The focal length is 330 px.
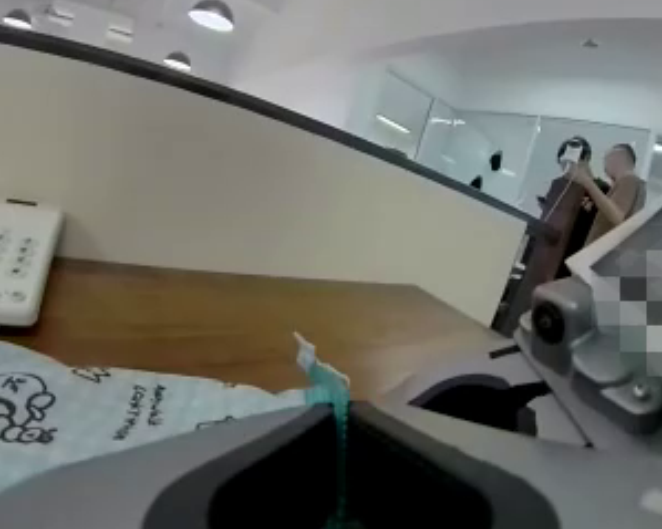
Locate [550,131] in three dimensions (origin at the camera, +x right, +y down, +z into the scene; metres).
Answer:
(2.657, -1.589, 3.410)

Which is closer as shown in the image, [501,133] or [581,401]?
[581,401]

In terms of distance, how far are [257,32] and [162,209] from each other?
17.831ft

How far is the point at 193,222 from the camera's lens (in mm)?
465

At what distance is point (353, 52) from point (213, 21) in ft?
5.310

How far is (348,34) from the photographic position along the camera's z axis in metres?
3.178

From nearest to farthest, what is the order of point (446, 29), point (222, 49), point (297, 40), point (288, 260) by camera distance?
1. point (288, 260)
2. point (446, 29)
3. point (297, 40)
4. point (222, 49)

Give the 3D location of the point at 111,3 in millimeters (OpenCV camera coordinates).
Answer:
(-3241, -3727, 3555)

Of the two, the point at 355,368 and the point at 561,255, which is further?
the point at 561,255

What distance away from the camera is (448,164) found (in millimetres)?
4528

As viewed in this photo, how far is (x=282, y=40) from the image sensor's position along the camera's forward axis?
406.7 cm

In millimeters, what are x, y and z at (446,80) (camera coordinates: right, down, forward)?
(1544, -2471, 3970)

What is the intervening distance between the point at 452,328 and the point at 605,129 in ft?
13.178

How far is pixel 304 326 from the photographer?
43.3cm

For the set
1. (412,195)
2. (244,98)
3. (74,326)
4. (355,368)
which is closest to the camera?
(74,326)

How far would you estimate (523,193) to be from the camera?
3686mm

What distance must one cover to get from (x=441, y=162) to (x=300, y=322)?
4714 millimetres

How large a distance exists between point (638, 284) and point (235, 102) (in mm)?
486

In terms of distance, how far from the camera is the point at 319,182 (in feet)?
1.823

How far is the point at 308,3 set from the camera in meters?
3.656

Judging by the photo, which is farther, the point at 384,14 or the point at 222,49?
the point at 222,49

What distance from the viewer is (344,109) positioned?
356.8 cm

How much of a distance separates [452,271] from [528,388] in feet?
2.581
